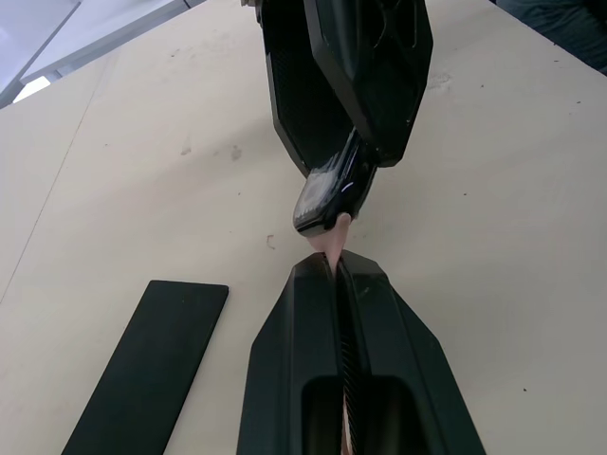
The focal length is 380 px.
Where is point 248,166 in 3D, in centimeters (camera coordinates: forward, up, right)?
(24.5, 4.0, -3.5)

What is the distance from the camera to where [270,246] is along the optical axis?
0.645ft

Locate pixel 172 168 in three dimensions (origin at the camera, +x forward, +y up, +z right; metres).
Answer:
(0.283, 0.044, -0.098)

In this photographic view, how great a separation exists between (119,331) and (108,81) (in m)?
0.399

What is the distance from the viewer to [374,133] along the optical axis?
0.076 meters

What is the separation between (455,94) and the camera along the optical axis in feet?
0.706

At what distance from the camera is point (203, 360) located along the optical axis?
0.174 metres

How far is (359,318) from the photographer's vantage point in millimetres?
67

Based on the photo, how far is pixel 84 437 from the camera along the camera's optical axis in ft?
0.557

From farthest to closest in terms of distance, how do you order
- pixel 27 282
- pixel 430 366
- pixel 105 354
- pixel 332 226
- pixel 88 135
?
pixel 88 135, pixel 27 282, pixel 105 354, pixel 332 226, pixel 430 366

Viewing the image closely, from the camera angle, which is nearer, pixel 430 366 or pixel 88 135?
pixel 430 366

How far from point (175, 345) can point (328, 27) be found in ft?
0.532

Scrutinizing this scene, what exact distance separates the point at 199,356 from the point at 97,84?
46.2 cm

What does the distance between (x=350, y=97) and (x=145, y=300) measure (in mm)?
178

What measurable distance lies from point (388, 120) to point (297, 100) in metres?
0.041

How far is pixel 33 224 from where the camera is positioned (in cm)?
32.2

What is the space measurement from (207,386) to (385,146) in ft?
0.451

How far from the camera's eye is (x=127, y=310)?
21.1cm

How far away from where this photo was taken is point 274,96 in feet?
0.366

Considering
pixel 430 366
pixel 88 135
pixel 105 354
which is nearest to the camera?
pixel 430 366

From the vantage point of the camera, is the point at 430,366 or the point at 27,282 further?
the point at 27,282

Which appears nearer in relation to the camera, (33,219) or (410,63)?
(410,63)

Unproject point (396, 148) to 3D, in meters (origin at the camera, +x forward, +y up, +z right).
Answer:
(0.078, 0.016, 0.020)
